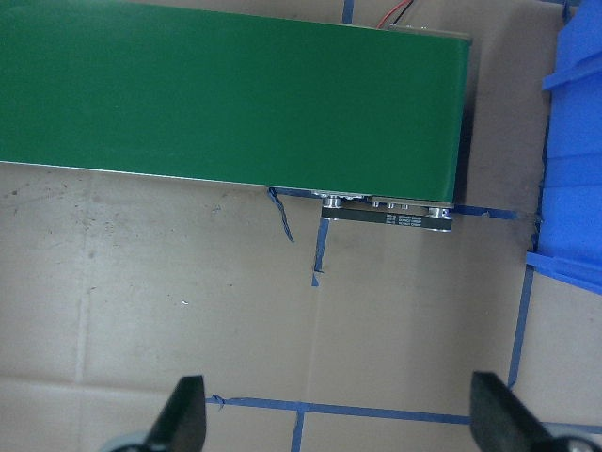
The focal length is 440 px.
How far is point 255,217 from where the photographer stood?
18.65 inches

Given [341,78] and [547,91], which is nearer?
[341,78]

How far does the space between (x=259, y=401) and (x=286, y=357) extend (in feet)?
0.193

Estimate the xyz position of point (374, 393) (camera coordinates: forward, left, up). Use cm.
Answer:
(49.3, -8.1, -18.8)

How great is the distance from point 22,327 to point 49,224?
11.7 centimetres

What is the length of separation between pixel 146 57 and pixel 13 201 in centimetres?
21.8

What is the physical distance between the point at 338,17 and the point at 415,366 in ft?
1.282

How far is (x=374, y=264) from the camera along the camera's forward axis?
0.483 meters

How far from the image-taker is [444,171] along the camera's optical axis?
1.338 ft

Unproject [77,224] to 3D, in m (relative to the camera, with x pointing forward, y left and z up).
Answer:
(0.466, 0.240, 0.002)

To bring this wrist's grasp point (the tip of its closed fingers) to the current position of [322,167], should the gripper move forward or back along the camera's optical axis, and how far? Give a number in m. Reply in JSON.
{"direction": "forward", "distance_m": 0.243}

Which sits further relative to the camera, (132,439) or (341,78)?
(132,439)

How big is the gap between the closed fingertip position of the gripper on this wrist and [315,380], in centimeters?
34.9

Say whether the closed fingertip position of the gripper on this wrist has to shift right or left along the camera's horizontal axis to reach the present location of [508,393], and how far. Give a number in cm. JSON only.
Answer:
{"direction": "right", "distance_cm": 4.8}

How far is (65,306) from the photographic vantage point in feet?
1.549

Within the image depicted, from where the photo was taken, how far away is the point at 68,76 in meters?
0.391

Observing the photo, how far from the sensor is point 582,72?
0.405 meters

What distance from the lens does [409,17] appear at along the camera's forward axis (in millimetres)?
466

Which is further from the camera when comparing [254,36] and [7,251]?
[7,251]

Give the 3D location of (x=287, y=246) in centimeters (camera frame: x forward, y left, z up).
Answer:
(47.8, 1.7, -2.2)

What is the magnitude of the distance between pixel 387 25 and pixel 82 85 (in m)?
0.309

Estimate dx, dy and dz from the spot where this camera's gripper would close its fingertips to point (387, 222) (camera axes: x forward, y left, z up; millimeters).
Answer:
(260, -69, 61)

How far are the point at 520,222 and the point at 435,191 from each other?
0.146 m

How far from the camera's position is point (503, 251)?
0.488 meters

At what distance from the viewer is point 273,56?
0.395 meters
